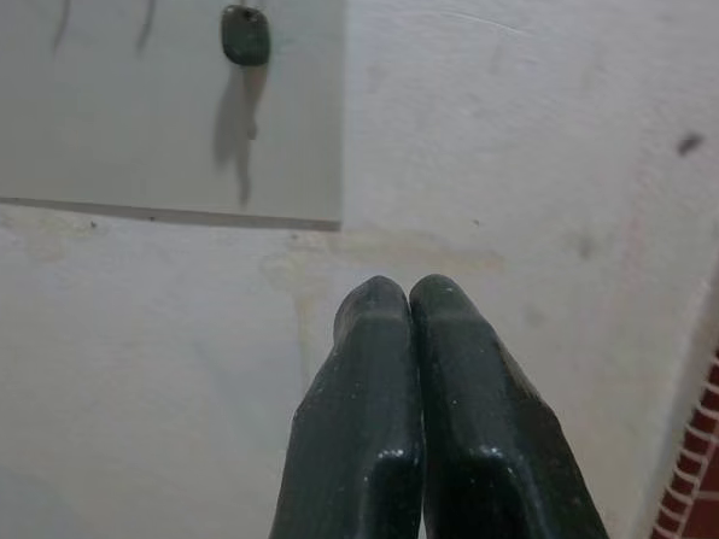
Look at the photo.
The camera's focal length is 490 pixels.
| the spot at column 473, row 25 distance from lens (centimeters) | 30 |
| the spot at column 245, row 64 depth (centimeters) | 32 |
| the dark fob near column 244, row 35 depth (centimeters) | 31 |
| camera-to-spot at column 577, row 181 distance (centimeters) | 33 |
